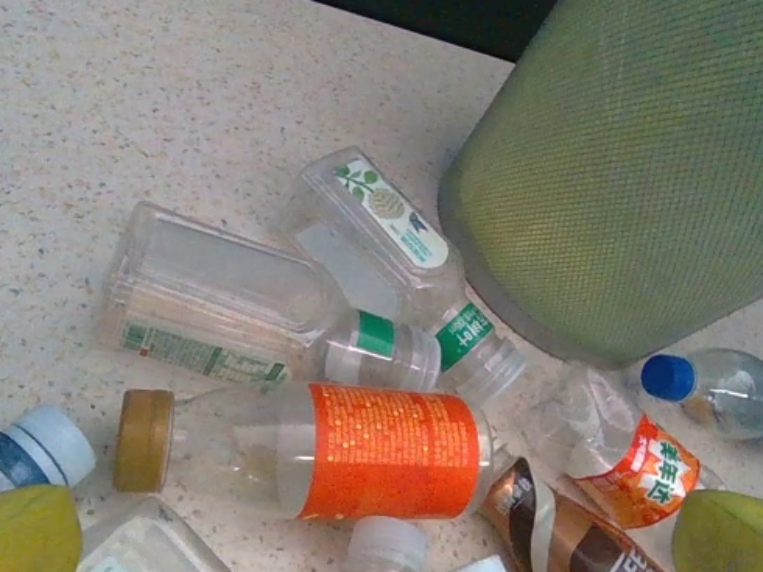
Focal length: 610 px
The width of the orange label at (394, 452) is 5.2 cm.
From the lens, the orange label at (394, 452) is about 25.0 cm away.
